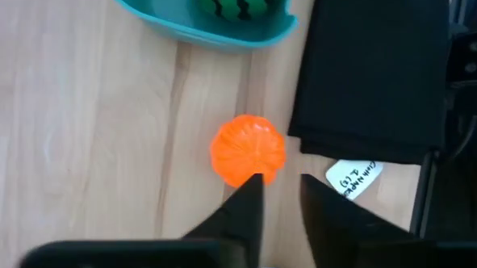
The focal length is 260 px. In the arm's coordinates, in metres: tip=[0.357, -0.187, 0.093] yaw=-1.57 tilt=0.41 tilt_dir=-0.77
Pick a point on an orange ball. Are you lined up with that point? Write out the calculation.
Orange ball: at (248, 144)
Going straight down, the gripper lands at: (249, 167)
Gap right in the image ≈ 0.000 m
Gap up in the image ≈ 0.014 m
Image right, in the arm's axes = (cos(yaw), sin(yaw)) = (cos(-1.57), sin(-1.57)) = (0.001, -1.000)
Image up, in the arm's axes = (-sin(yaw), cos(yaw)) = (1.000, 0.001)
Move = gap right × image right + gap up × image up = 0.000 × (0.001, -1.000) + 0.014 × (1.000, 0.001) = (0.014, 0.000) m
New position = tip + move = (0.357, -0.187) + (0.014, 0.000) = (0.371, -0.187) m
Distance to move = √(0.014² + 0.000²) = 0.014 m
Lined up (within 0.02 m)? 0.014 < 0.02, so yes
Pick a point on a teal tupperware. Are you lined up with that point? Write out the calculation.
Teal tupperware: at (173, 13)
Going straight down, the gripper lands at: (249, 167)
Gap right in the image ≈ -0.046 m
Gap up in the image ≈ 0.103 m
Image right, in the arm's axes = (cos(yaw), sin(yaw)) = (cos(-1.57), sin(-1.57)) = (0.001, -1.000)
Image up, in the arm's axes = (-sin(yaw), cos(yaw)) = (1.000, 0.001)
Move = gap right × image right + gap up × image up = -0.046 × (0.001, -1.000) + 0.103 × (1.000, 0.001) = (0.103, 0.046) m
New position = tip + move = (0.357, -0.187) + (0.103, 0.046) = (0.460, -0.141) m
Distance to move = √(0.103² + 0.046²) = 0.113 m
Lined up (within 0.02 m)? 0.113 ≥ 0.02, so no
